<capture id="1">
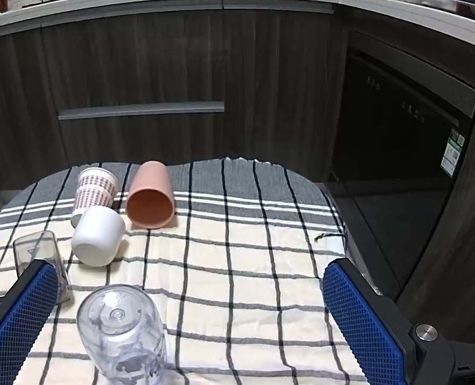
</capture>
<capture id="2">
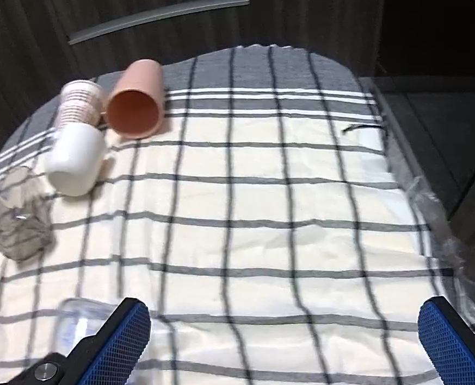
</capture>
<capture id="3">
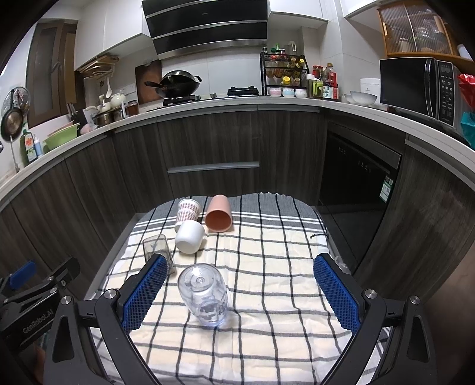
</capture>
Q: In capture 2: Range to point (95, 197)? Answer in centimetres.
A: 37.7 cm
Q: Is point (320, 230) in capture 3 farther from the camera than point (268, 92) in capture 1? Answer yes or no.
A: No
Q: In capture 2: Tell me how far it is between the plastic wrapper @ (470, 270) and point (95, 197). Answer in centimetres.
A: 60.0 cm
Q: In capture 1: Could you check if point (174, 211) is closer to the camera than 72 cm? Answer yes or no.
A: Yes
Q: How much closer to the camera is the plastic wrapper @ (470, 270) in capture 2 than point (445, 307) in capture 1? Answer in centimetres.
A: 9.2 cm
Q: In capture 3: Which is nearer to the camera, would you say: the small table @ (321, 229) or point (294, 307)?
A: Point (294, 307)
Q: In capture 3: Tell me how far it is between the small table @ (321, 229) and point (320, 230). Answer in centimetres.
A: 1.1 cm
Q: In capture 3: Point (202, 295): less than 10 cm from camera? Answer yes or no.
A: No
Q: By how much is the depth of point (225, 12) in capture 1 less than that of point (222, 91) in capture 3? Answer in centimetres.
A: 42.6 cm
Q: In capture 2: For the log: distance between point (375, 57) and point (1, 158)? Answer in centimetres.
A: 111.6 cm
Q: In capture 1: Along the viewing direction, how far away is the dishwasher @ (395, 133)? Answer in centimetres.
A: 76.9 cm
